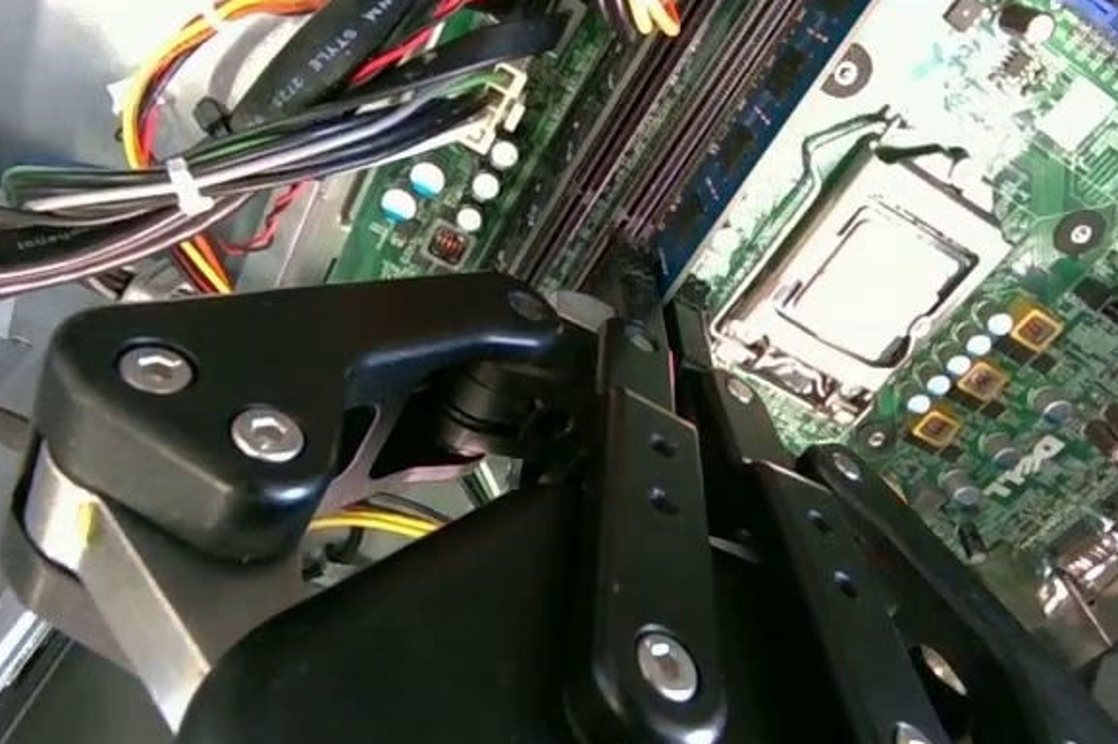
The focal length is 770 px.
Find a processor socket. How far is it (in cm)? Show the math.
Position in the image: (889, 249)
Endpoints: (773, 383), (946, 183)
Apparent size = sqrt((946 - 773)**2 + (383 - 183)**2) = 264 px
Physical size ~ 6.5 cm
Distance from the camera = focal length * physical size / apparent size = 770 * 6.5 / 264 = 19.0 cm
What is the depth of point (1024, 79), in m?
0.166
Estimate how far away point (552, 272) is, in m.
0.188
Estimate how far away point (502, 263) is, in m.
0.181
